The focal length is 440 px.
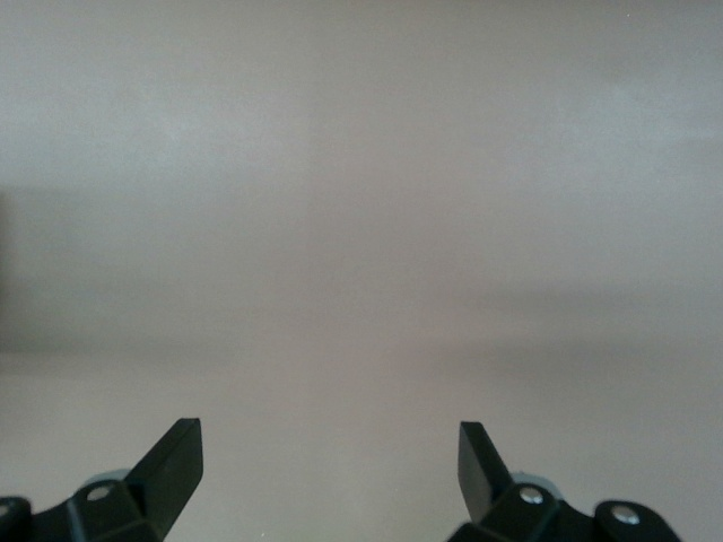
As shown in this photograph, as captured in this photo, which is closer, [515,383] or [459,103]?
[459,103]

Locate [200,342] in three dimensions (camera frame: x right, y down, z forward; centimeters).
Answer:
(-21.2, 9.1, 56.5)

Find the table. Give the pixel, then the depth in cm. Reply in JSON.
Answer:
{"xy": [328, 463], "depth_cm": 58.5}

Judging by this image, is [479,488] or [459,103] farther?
[459,103]

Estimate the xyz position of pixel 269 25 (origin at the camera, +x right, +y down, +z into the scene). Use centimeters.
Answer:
(-11.0, -28.7, 50.3)

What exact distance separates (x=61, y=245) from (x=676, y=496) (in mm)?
870

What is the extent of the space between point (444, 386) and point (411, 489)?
0.500ft

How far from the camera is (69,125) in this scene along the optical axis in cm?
52.6

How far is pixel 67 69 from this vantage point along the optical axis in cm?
51.6

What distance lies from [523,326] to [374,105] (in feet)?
1.08

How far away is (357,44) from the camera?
504 millimetres

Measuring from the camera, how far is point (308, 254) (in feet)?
1.79

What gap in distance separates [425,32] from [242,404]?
514 mm

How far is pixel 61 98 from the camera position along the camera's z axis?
52.1cm

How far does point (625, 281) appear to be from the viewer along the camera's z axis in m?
0.54

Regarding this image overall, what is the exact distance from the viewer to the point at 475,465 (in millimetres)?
126

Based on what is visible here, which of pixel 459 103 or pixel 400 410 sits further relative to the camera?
pixel 400 410

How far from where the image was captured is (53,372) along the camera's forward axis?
1.887 ft
